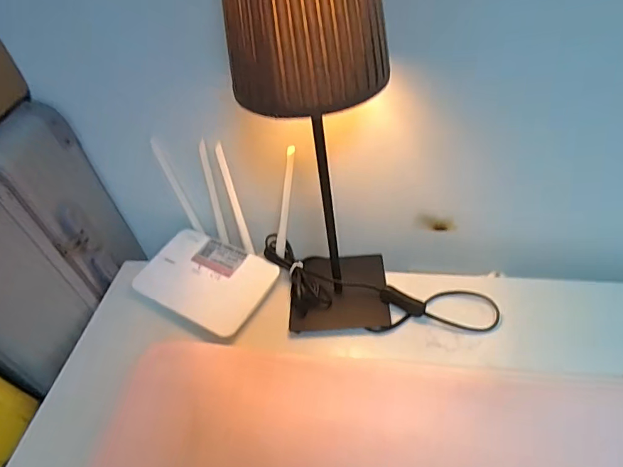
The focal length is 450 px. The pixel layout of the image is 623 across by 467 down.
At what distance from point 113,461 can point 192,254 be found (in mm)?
295

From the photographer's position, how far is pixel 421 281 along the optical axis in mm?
612

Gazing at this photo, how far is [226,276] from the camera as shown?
0.630 metres

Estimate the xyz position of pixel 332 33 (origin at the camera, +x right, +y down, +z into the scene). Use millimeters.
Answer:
(15, -149, 334)

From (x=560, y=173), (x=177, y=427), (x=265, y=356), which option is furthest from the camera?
(x=560, y=173)

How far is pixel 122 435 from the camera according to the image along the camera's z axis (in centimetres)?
48.7

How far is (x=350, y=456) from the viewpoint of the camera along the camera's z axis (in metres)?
0.457

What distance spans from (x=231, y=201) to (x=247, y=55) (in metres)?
0.284

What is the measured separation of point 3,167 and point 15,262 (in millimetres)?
110

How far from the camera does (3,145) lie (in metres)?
0.514

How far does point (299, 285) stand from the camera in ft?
1.937

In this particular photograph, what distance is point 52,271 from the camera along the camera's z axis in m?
0.578

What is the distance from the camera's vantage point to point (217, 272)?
637mm

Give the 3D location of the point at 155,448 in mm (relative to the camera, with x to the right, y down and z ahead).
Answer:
(-165, 228, 475)

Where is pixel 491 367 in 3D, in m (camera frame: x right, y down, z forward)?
(0.206, 0.154, 0.513)

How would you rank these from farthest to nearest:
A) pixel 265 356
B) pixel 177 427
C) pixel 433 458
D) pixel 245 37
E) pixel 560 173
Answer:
pixel 560 173 > pixel 265 356 > pixel 177 427 > pixel 433 458 > pixel 245 37

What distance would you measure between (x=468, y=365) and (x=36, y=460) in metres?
0.497

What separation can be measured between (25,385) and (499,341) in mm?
583

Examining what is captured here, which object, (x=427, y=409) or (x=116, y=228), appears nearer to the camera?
(x=427, y=409)

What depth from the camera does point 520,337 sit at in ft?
1.756

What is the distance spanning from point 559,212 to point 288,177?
0.409m

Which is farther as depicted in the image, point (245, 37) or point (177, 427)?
point (177, 427)
